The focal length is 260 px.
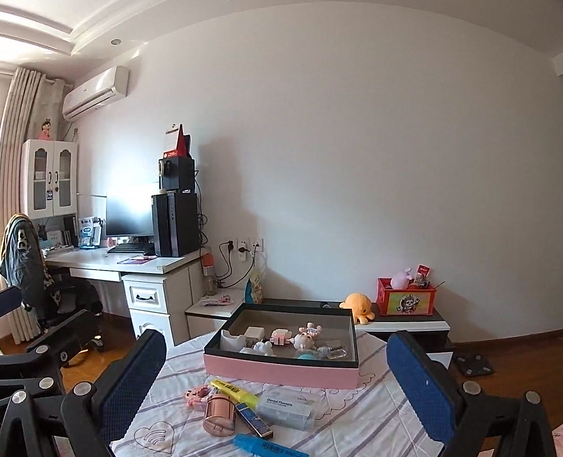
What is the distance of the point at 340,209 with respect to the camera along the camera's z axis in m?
1.583

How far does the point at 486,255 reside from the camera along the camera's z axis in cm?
141.3

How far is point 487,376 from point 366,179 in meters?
1.529

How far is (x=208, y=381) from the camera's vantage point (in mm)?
413

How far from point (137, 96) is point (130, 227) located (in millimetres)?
1137

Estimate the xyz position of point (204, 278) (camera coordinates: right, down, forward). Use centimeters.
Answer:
(-49.4, 31.3, 161.5)

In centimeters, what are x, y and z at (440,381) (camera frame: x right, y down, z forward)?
(5.5, 5.0, 6.7)

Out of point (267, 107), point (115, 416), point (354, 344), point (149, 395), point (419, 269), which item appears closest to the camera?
point (115, 416)

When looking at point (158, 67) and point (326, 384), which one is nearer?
point (326, 384)

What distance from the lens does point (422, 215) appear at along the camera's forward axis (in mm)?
1493

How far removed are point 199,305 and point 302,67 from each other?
1679mm

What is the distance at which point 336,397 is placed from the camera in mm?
368

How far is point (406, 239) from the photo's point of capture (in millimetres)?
1521

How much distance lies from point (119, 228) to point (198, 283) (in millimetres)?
772

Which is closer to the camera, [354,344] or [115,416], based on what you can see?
[115,416]

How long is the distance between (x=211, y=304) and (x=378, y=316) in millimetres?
962

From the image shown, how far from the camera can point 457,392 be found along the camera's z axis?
60 millimetres

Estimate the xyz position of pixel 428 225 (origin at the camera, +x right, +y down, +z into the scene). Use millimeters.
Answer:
(926, -41, 1489)

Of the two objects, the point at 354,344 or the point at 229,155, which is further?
the point at 229,155

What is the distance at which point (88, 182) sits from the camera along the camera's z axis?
6.366 ft

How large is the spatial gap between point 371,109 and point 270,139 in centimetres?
68.2

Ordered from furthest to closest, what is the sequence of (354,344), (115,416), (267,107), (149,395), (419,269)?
1. (267,107)
2. (419,269)
3. (354,344)
4. (149,395)
5. (115,416)

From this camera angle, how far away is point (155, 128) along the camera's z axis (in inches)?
69.60
